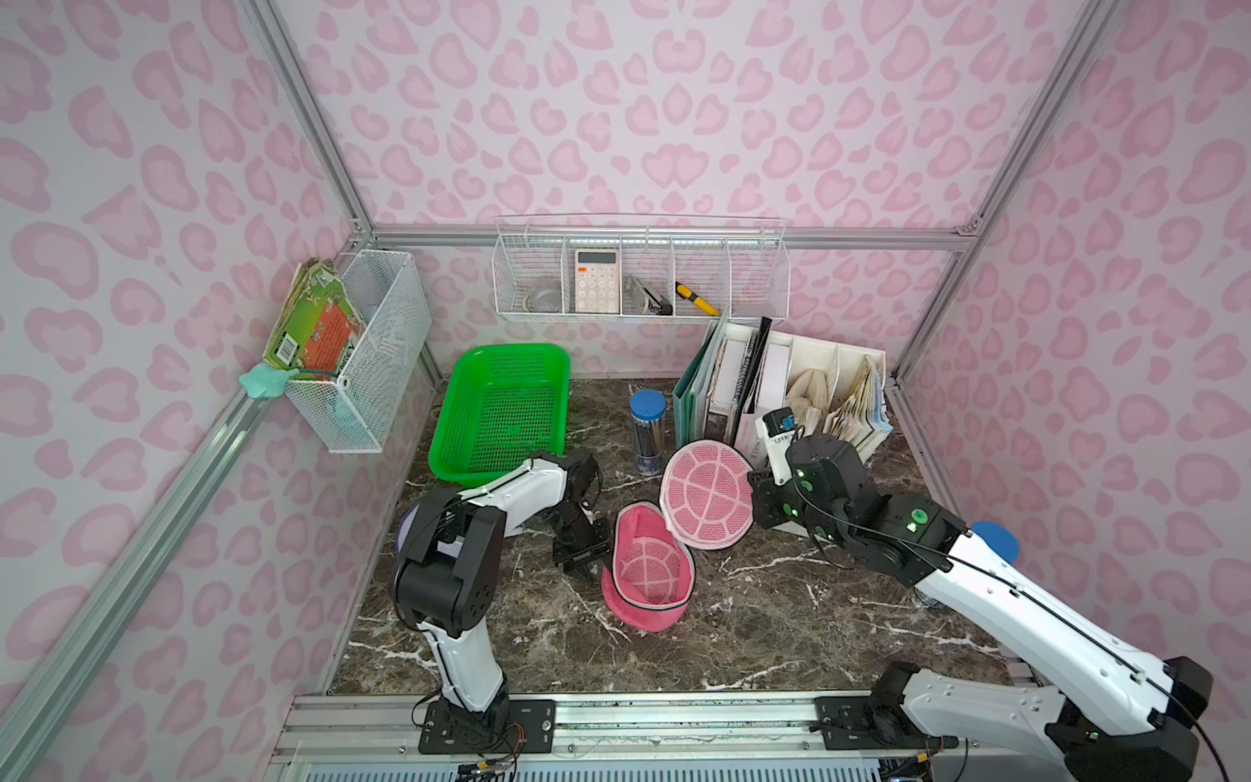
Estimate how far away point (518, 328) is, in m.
1.165
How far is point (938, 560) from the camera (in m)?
0.449
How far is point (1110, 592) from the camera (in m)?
0.733
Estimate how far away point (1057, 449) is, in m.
0.812
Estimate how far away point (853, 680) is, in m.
0.794
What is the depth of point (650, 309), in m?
0.928
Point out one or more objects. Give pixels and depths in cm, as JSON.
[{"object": "blue lid pencil jar", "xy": [647, 406], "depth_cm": 90.6}, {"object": "clear tape roll", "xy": [542, 300], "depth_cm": 94.5}, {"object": "yellow black utility knife", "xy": [681, 290], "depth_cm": 100.6}, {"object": "white calculator", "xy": [596, 273], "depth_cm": 96.1}]
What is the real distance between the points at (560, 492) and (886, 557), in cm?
41.3
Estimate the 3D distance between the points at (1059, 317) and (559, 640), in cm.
100.0
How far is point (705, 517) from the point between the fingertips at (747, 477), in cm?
9.8
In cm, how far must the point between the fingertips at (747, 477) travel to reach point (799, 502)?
14.6
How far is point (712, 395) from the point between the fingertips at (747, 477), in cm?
18.3
